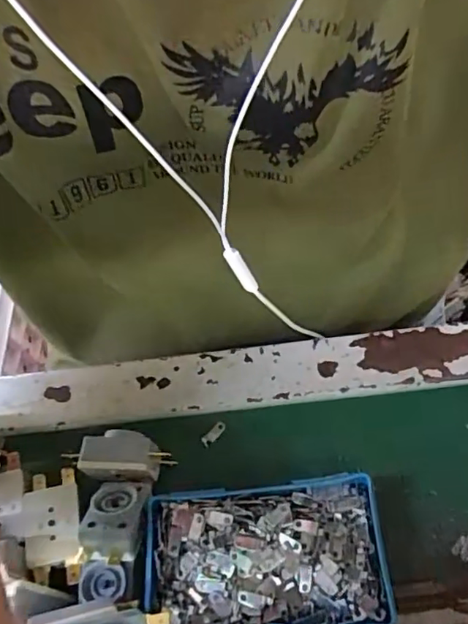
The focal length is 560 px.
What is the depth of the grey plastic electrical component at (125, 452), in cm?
30.8
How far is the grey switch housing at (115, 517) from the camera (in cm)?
28.2
